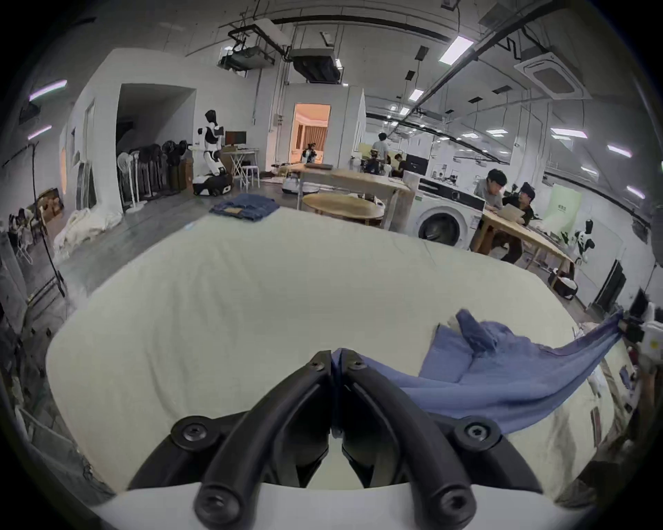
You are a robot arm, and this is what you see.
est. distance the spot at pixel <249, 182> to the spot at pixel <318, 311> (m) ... 4.42
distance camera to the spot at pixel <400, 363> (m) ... 0.32
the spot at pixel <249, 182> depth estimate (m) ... 3.91
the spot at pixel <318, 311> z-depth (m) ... 0.40
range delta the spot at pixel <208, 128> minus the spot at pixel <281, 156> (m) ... -3.15
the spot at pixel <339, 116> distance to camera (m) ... 4.66
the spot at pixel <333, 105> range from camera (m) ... 4.48
